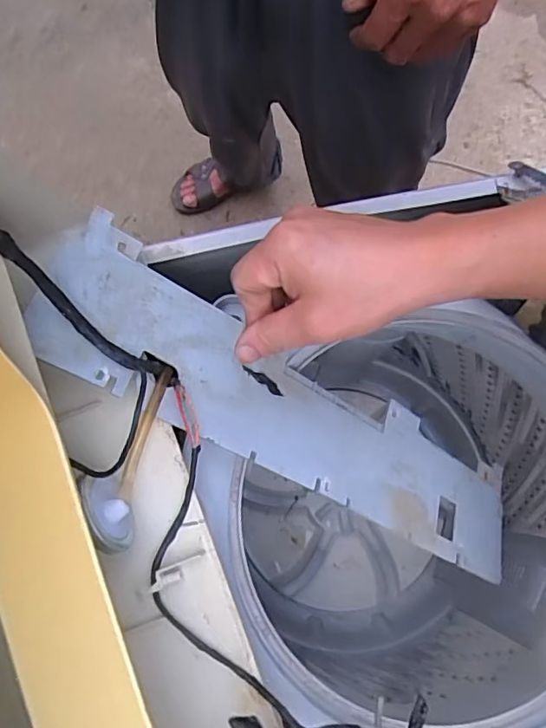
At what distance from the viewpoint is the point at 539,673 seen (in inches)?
21.20

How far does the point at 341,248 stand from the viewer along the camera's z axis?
0.991 feet

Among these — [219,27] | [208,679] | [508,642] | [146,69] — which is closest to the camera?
[208,679]

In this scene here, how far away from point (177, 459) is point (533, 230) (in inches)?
10.61

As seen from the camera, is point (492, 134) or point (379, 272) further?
point (492, 134)

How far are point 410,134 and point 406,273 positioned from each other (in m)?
0.360

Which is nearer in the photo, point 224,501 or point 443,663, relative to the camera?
point 224,501

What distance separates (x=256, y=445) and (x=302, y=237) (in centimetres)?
18.6

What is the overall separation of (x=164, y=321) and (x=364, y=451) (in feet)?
0.686

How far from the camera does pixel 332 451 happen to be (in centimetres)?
47.4

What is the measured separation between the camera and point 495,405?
0.806 meters

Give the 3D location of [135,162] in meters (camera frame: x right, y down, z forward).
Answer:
(-0.337, -0.494, 1.389)

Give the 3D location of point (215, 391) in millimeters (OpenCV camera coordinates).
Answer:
(-44, 21, 428)

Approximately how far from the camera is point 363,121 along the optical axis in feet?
1.940

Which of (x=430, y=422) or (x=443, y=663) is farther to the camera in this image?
(x=430, y=422)

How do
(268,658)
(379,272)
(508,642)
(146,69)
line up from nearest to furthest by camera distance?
(379,272)
(268,658)
(508,642)
(146,69)

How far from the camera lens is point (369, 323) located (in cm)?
31.3

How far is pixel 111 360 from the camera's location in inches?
15.18

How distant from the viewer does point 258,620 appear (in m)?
0.456

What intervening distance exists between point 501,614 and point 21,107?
1.516 m

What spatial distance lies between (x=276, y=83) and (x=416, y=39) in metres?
0.227

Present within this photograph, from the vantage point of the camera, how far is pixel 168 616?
38.5 centimetres

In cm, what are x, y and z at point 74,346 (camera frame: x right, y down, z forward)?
(-13.2, -1.2, 37.6)
